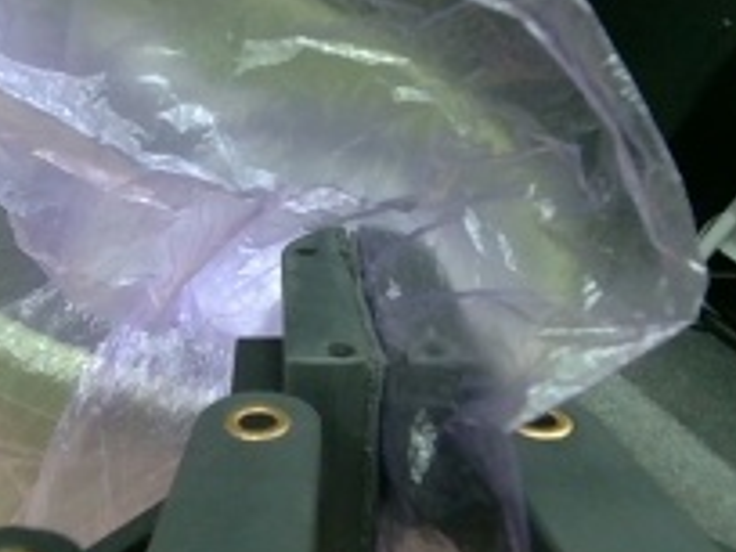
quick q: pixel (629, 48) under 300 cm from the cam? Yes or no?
yes
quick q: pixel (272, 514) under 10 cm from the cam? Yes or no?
yes
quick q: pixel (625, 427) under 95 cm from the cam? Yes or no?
no
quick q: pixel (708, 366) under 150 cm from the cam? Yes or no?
no
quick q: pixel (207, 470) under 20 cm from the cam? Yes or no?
yes
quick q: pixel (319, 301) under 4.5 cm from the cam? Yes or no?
no
